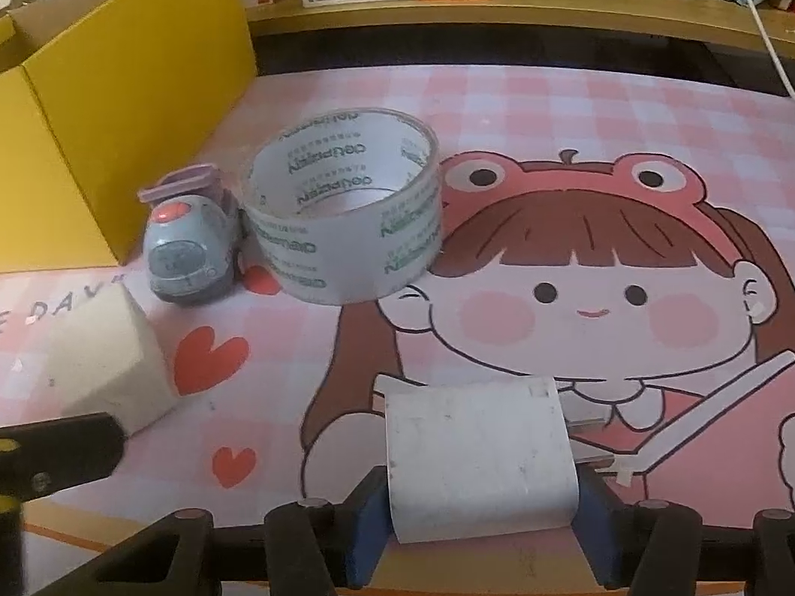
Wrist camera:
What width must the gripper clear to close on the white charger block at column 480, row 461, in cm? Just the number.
4.5
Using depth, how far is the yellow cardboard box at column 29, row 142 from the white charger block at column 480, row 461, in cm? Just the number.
23.5
